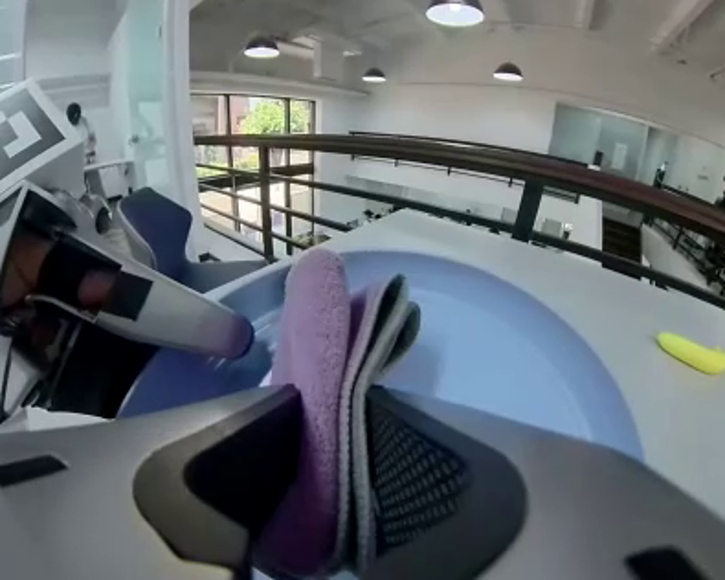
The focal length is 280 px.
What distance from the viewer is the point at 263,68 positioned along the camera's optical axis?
4.125 meters

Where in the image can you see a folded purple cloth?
[307, 340]

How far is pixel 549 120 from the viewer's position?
4501mm

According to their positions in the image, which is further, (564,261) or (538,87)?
(538,87)

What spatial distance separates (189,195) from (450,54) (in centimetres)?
603.0

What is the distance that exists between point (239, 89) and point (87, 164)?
3121 mm

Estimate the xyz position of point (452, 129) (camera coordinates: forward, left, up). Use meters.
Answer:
(5.493, -2.094, 3.548)

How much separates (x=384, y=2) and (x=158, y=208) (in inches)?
212.18

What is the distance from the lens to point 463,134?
544.8 cm

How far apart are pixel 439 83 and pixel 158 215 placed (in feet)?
21.063

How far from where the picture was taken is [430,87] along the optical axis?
5167 mm

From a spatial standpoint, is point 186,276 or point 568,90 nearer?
point 186,276

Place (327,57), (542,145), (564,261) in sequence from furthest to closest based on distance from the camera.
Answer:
1. (542,145)
2. (327,57)
3. (564,261)

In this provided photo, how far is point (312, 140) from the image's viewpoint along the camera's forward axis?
115.1 cm

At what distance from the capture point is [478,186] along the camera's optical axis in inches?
222.73

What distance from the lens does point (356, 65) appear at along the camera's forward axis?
16.736 ft

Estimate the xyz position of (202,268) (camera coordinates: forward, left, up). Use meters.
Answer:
(1.182, 0.752, 0.086)

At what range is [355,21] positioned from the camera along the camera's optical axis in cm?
392.0
